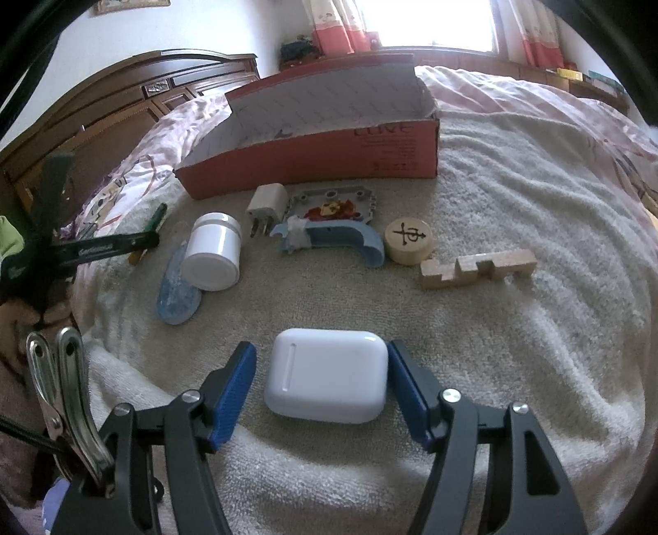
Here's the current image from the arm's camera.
In camera coordinates, the wooden disc located at (408, 241) has a depth of 5 inches.
The depth of the white earbud case located at (327, 381) is 4 inches.
In the comparison between the notched wooden block located at (478, 268) and the white jar located at (214, 251), the closer to the camera is the notched wooden block.
The z-distance from the camera to the charger plug located at (265, 206) is 7 inches.
The estimated distance from the charger plug located at (265, 206) to the notched wooden block located at (478, 268) is 6 inches.
As for the blue hook located at (337, 241) and point (394, 174), the farther away is point (394, 174).
From the viewpoint of this photo, point (429, 206) is 6 inches away.
The camera is separated from point (402, 387) by 3 inches.
